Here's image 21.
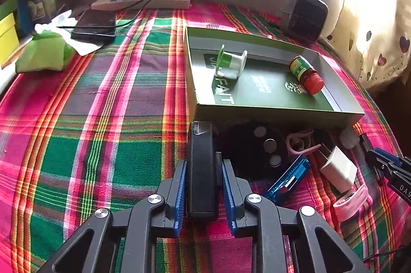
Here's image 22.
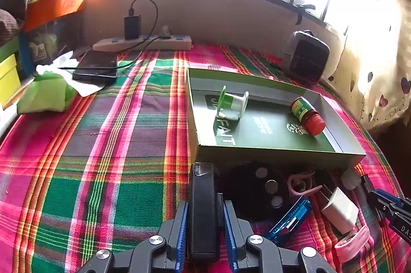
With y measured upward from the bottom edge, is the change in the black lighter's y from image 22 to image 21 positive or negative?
positive
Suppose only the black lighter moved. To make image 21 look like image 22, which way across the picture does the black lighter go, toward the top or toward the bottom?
toward the bottom
